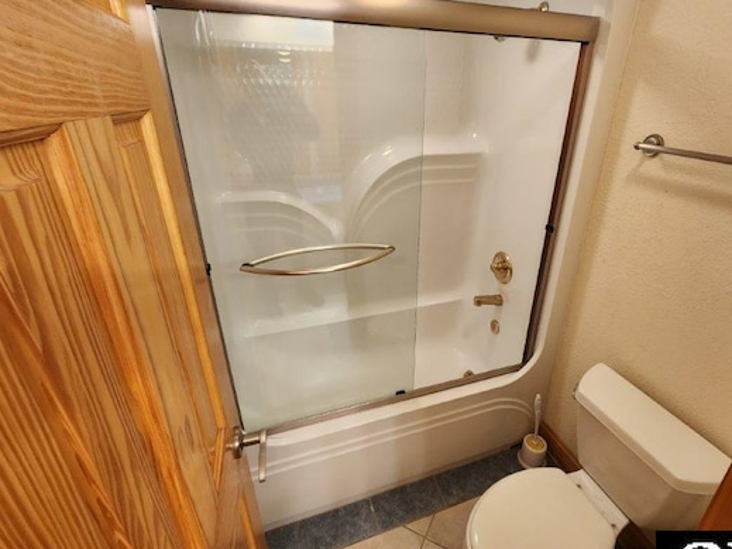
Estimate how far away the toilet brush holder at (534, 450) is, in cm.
157.1
